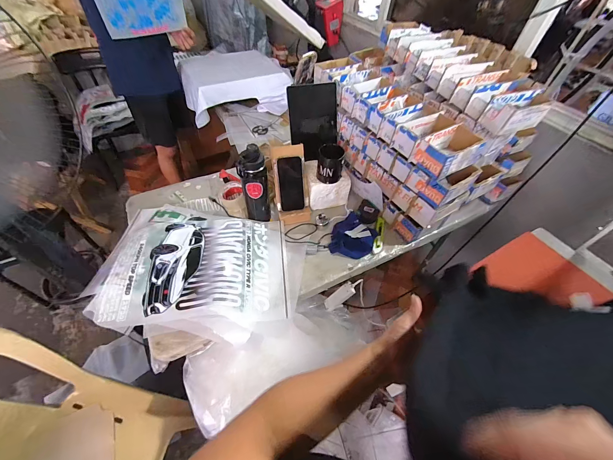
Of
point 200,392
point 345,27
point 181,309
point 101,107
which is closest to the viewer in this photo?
point 181,309

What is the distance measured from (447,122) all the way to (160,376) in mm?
1488

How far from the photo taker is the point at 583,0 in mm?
844

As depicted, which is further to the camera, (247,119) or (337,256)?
(247,119)

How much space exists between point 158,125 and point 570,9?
1.840m

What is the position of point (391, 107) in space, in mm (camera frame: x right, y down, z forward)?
(272, -390, 866)

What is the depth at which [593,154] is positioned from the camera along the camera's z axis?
0.876m

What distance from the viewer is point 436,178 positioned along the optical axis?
72.3 centimetres

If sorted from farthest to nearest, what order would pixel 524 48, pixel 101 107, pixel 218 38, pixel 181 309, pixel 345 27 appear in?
pixel 218 38 > pixel 101 107 > pixel 345 27 > pixel 524 48 > pixel 181 309

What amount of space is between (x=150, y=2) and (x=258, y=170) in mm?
893

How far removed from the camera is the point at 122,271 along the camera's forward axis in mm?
718

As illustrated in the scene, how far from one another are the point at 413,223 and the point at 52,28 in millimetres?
2664

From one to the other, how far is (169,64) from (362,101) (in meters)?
1.168

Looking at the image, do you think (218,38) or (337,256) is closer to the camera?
(337,256)

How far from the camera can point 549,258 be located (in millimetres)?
741

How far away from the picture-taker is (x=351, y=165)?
1.017 m

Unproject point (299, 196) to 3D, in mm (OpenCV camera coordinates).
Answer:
(-23, -109, 886)

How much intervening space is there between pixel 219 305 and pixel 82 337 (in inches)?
51.71

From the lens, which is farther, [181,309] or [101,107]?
[101,107]

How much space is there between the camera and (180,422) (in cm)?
86.7

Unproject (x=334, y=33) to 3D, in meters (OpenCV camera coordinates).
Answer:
(0.171, -1.192, 1.647)

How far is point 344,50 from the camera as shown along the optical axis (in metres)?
1.715

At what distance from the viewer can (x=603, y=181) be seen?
2.907ft
